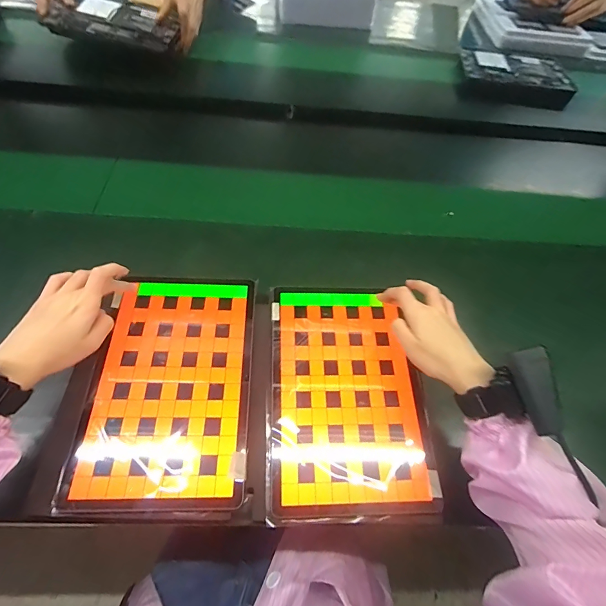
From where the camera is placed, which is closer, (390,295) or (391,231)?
(390,295)

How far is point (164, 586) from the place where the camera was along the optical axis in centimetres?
47.8

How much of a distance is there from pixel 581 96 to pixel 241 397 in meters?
1.058

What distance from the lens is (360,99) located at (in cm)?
95.8

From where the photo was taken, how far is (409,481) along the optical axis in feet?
1.195

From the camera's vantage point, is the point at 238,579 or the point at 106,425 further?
the point at 238,579

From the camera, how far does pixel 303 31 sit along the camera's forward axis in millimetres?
949

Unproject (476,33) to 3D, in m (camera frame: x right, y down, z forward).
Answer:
(0.495, -0.768, 1.047)

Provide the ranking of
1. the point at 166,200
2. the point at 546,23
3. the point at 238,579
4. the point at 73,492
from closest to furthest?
the point at 73,492
the point at 238,579
the point at 166,200
the point at 546,23

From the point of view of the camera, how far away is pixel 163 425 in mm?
371

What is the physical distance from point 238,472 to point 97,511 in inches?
5.00

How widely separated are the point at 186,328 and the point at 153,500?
175mm

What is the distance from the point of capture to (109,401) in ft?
1.238

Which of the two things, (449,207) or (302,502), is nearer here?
(302,502)

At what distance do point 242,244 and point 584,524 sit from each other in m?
0.475

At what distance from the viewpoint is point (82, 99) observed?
0.784 meters

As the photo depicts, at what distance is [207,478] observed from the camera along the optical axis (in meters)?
0.350

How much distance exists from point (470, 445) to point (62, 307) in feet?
1.332

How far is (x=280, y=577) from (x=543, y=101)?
102.0 cm

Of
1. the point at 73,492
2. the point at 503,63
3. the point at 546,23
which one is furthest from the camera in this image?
the point at 546,23

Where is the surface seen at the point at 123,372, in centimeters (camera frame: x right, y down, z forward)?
(-19.2, 7.4, 39.4)

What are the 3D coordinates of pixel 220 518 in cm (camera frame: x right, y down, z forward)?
(-7.7, 20.1, 34.4)

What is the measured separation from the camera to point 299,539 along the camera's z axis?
18.16 inches
